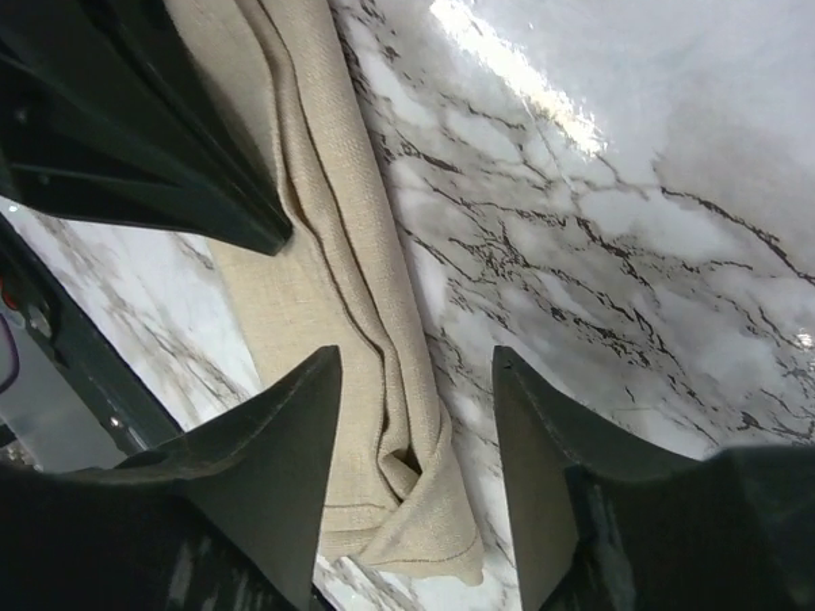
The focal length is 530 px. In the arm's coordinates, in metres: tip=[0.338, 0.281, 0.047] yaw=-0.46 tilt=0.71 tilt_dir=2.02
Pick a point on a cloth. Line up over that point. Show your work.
Cloth: pixel (253, 25)
Where the gripper would land: (468, 316)
Error right in the picture ≈ -0.060 m
Error up in the picture ≈ 0.085 m
Picture right, in the arm's axes = (cos(yaw), sin(yaw)) = (cos(-0.46), sin(-0.46)) = (0.896, -0.444)
Picture up, in the arm's axes = (-sin(yaw), cos(yaw)) = (0.444, 0.896)
Move = error right × picture right + error up × picture up = -0.060 × (0.896, -0.444) + 0.085 × (0.444, 0.896) = (-0.016, 0.103) m
Goal = tip + move = (0.338, 0.281) + (-0.016, 0.103) = (0.322, 0.384) m
Distance to move = √((-0.016)² + 0.103²) = 0.104 m
Lined up before moving (within 0.02 m)? 0.104 ≥ 0.02, so no
